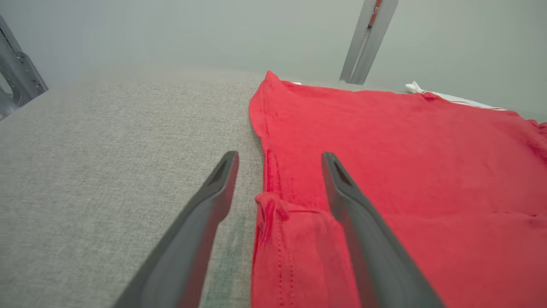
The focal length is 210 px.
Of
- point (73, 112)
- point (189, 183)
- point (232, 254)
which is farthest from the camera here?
point (73, 112)

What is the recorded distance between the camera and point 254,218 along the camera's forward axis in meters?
0.139

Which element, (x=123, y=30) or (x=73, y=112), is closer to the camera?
(x=73, y=112)

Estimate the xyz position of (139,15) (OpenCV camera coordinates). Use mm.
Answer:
(-347, -342, 524)

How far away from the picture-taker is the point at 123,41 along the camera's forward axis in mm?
570

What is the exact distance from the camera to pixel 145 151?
174mm

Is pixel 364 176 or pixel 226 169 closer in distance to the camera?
pixel 226 169

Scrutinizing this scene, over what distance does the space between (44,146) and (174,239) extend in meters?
0.207

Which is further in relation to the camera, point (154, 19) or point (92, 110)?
point (154, 19)

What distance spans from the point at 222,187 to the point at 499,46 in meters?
0.833

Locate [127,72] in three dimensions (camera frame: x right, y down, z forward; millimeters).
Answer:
(-205, -104, 286)

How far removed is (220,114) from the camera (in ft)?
0.722

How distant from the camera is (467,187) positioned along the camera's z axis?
0.172 metres

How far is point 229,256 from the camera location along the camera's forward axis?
122mm

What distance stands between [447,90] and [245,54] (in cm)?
62.6

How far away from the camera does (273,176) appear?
15.0 cm

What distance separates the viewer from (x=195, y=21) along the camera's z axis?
0.535 meters

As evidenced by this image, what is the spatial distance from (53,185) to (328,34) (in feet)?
1.985

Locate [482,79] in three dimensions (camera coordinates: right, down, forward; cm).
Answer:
(63.0, -20.2, 59.8)

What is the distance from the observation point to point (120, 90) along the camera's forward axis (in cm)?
24.6

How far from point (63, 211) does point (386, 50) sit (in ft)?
2.271

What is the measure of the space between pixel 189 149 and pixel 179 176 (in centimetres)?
3.0

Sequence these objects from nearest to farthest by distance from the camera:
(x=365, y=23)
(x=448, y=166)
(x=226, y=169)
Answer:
(x=226, y=169), (x=448, y=166), (x=365, y=23)
